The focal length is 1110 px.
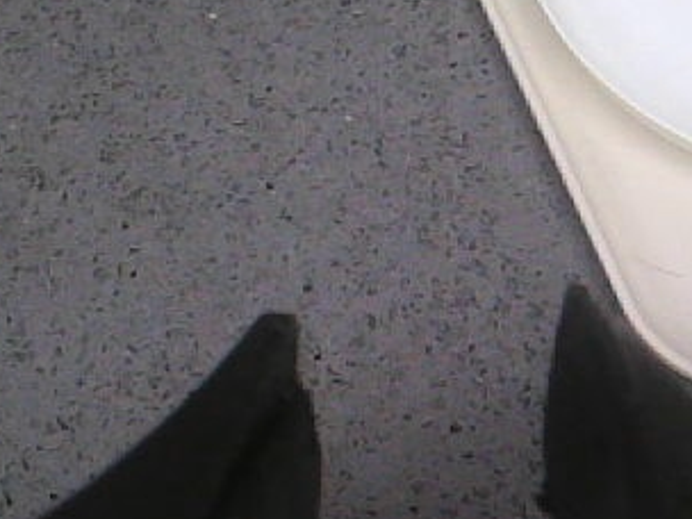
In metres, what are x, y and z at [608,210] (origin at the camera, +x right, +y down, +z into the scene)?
(0.072, -0.013, 0.302)

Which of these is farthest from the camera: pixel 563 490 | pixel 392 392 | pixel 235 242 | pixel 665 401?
pixel 235 242

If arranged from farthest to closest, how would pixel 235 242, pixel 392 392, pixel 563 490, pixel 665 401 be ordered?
pixel 235 242 > pixel 392 392 > pixel 563 490 > pixel 665 401

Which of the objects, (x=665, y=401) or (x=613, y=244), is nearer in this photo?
(x=665, y=401)

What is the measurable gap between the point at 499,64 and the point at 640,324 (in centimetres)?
9.0

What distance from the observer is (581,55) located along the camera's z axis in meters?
0.310

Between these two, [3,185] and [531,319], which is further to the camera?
[3,185]

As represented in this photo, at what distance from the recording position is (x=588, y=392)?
0.113m

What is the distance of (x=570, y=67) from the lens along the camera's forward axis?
1.048 ft

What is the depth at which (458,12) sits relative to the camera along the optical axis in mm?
334

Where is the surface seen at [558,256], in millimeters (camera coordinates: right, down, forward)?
(57, -1, 300)

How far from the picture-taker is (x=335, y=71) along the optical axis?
32.9 centimetres

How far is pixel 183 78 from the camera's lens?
333 millimetres

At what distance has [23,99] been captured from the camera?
0.335 metres

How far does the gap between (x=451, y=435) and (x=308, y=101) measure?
10.6 centimetres

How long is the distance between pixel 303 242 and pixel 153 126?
5.9 centimetres

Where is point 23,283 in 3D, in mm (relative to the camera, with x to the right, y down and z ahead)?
(-86, 6, 312)

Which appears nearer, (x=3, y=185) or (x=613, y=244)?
(x=613, y=244)

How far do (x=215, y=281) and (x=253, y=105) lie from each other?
0.181 ft

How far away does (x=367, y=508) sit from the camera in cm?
28.0

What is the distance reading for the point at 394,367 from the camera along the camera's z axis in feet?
0.960

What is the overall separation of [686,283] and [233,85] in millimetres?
142

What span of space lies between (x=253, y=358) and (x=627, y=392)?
0.036 metres
